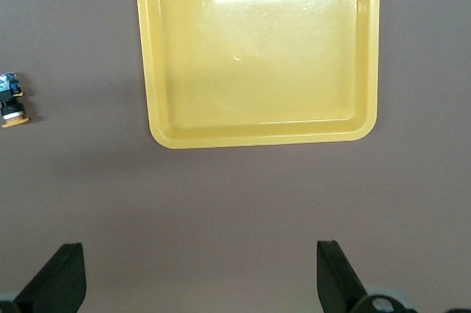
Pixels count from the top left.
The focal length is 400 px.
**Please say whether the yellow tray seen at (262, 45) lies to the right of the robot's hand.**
Yes.

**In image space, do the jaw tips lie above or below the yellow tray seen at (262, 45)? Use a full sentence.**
In the image, the jaw tips are below the yellow tray seen at (262, 45).

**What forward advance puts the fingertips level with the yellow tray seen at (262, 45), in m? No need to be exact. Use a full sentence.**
The along-axis distance from the fingertips to the yellow tray seen at (262, 45) works out to 0.43 metres.

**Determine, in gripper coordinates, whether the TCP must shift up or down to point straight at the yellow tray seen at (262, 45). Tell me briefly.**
Go up.

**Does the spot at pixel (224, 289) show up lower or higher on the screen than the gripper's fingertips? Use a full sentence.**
In the image, the spot at pixel (224, 289) appears lower than the gripper's fingertips.

